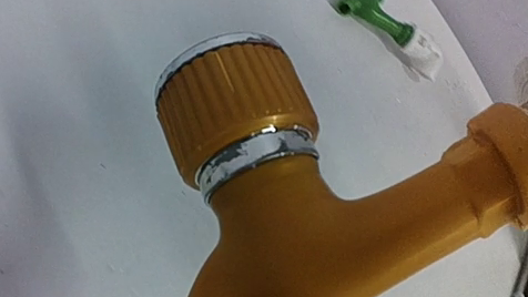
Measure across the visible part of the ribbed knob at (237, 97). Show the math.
True span ≈ 3.4 cm
Edges: (164, 130), (295, 73)
Apparent span = √((295 - 164)² + (130 - 73)²) = 143 px
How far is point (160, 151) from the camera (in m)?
0.233
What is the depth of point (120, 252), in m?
0.198
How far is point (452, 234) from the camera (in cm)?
6.2
